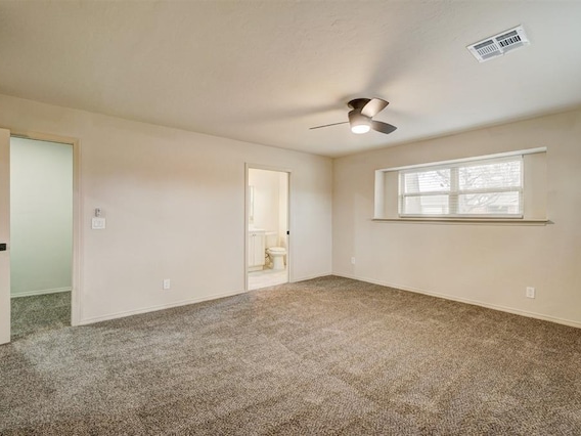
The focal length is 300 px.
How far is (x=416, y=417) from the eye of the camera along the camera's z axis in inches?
71.9

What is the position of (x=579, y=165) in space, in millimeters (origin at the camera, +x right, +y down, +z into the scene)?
(3127, -570, 3179)

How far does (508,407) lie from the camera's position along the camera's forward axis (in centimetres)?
190

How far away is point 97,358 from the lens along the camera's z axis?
8.53 feet

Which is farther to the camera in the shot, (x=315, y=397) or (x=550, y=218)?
(x=550, y=218)

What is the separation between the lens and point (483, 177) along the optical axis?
4.09 metres

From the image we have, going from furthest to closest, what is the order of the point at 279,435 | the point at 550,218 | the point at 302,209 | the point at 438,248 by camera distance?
the point at 302,209, the point at 438,248, the point at 550,218, the point at 279,435

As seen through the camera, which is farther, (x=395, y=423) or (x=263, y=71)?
(x=263, y=71)

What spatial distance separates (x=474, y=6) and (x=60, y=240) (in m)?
5.90

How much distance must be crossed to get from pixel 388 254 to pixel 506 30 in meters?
3.70

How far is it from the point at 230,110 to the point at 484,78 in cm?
241

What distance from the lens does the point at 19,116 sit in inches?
121

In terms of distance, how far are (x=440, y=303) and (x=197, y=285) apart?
3377 mm

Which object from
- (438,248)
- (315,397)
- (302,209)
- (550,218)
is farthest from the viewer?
(302,209)

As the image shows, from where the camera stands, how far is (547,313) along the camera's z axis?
11.2 ft

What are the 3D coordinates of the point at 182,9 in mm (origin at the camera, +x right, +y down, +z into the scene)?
(-612, -1185, 1730)

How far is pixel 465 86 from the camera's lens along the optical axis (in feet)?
8.65

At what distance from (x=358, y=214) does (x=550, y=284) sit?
113 inches

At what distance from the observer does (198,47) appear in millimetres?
2104

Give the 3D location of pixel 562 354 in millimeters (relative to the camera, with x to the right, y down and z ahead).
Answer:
(2398, 1204, 2597)

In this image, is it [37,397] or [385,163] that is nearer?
[37,397]

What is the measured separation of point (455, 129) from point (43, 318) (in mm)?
5609

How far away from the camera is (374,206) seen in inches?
206
